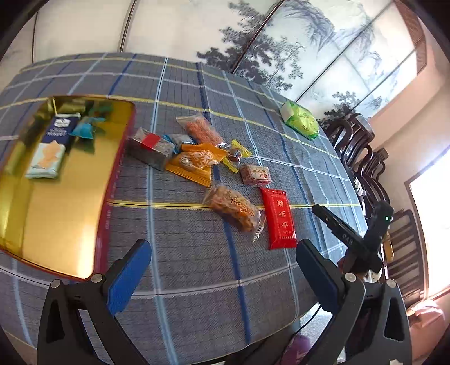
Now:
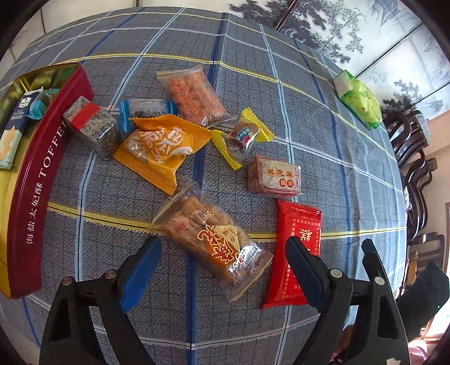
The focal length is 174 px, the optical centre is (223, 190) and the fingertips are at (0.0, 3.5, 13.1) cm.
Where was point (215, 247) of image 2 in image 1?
[240, 207]
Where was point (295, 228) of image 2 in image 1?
[274, 200]
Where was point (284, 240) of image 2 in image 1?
[270, 206]
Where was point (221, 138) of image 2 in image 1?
[225, 156]
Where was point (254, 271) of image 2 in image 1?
[259, 224]
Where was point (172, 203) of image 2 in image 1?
[211, 191]
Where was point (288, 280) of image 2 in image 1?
[279, 227]
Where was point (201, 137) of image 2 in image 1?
[220, 155]
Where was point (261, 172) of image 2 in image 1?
[250, 171]
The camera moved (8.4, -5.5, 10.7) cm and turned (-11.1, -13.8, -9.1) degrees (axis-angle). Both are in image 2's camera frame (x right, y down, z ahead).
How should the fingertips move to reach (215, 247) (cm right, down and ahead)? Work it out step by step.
Match in image 1: (240, 207)
Lens distortion: small
Corrected for the turn = (240, 207) rotated by (11.1, 13.8, 9.1) degrees = (284, 179)
Parallax in x = 284 - 215 = 69 px
Pixels from centre = 284 - 223 = 61 px
Depth = (focal length · move right - pixels from centre · move ahead) / parallax = (174 · 8.4 - 61 · 10.7) / 69 = (1461.6 - 652.7) / 69 = 808.9 / 69 = 11.7 cm
Right of the camera ≈ -0.6 cm
Down from the camera ≈ 4.0 cm
From the fingertips = (right, down, depth) - fingertips = (-0.6, 4.0, 11.7) - (0.0, 3.5, 13.1) = (-0.6, 0.5, -1.4) cm
Between the fingers? yes
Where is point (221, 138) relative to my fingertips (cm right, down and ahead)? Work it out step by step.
Match in image 1: (225, 156)
Lens distortion: small
Corrected for the turn = (225, 156) rotated by (11.1, 13.8, 9.1) degrees = (278, 121)
Parallax in x = 278 - 221 = 57 px
Pixels from centre = 278 - 223 = 55 px
Depth = (focal length · move right - pixels from centre · move ahead) / parallax = (174 · 8.4 - 55 · 10.7) / 57 = (1461.6 - 588.5) / 57 = 873.1 / 57 = 15.3 cm
Right of the camera ≈ -0.2 cm
Down from the camera ≈ -4.8 cm
From the fingertips = (right, down, depth) - fingertips = (-0.2, -4.8, 15.3) - (0.0, 3.5, 13.1) = (-0.2, -8.3, 2.2) cm
Between the fingers? no
